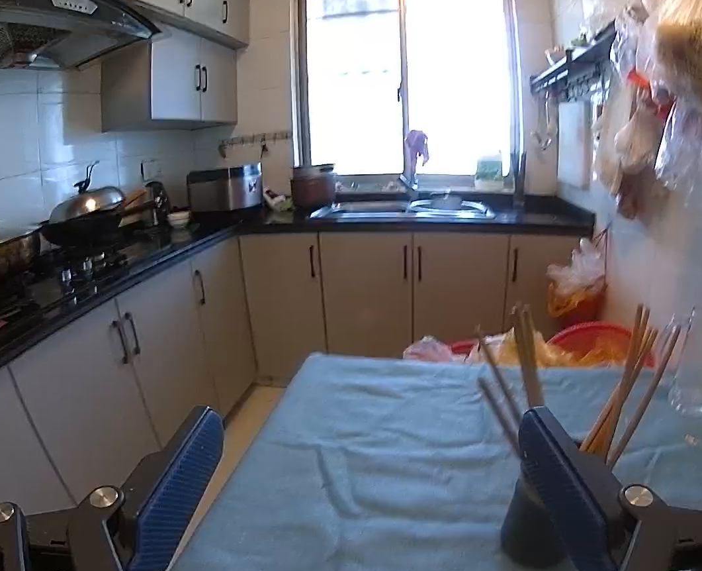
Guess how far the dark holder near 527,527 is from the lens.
The camera is 26.9 centimetres from the dark holder near 527,527.
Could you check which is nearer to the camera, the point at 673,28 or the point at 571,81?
The point at 673,28 is closer.
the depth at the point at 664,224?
It's roughly 81.0 centimetres from the lens.
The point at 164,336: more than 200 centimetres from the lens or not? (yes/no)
No.
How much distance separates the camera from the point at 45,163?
Estimated at 114.9 centimetres.
